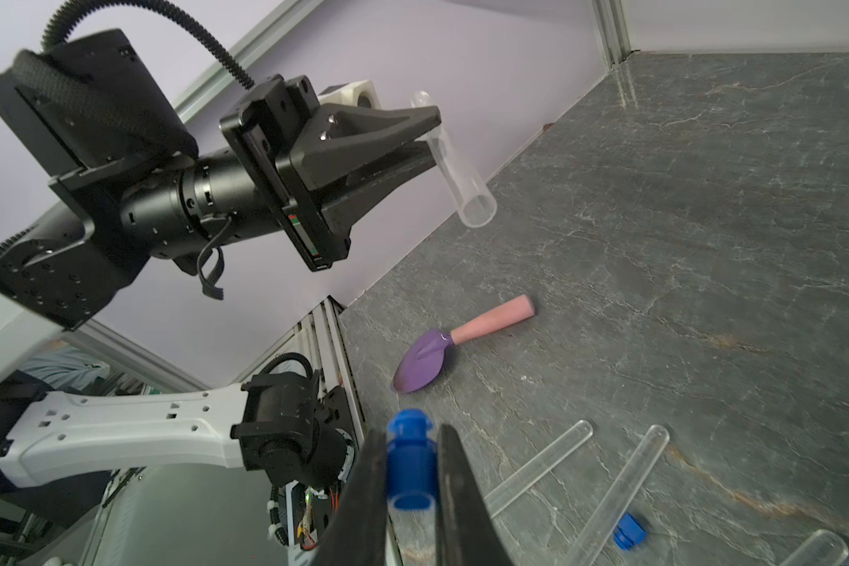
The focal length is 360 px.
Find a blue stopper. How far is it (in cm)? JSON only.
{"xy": [411, 464], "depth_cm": 8.4}
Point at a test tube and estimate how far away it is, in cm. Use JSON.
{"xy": [609, 512], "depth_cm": 27.5}
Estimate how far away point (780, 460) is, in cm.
24.2
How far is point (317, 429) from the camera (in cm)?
40.3
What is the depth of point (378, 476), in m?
0.08
